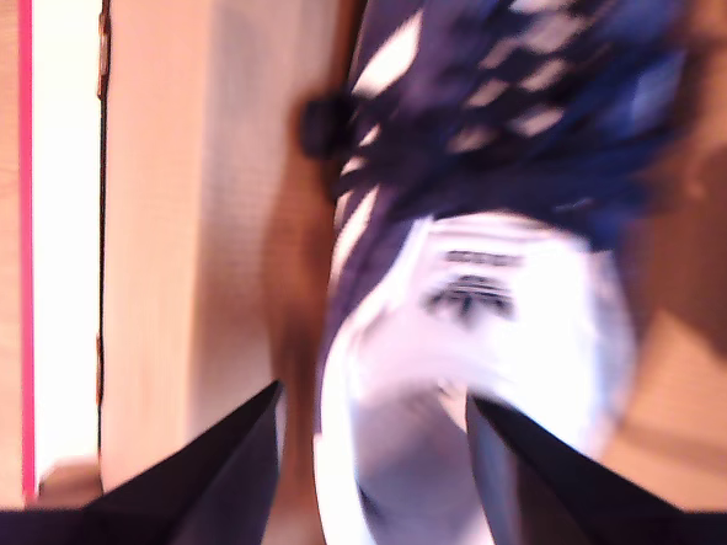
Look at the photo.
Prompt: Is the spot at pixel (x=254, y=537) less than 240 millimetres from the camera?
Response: Yes.

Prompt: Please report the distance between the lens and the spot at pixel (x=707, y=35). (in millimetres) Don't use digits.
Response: One hundred ninety-three millimetres.

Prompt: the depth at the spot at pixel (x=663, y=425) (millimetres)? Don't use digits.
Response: Two hundred twelve millimetres.

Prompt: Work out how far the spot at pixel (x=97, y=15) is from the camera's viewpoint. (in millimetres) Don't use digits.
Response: Three hundred twenty-seven millimetres.

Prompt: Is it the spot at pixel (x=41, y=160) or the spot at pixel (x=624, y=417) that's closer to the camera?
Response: The spot at pixel (x=624, y=417).

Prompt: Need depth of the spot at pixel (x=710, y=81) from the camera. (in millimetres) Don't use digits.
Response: One hundred ninety-five millimetres.

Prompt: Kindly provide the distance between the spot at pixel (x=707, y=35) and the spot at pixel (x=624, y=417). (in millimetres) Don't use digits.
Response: One hundred forty-two millimetres.

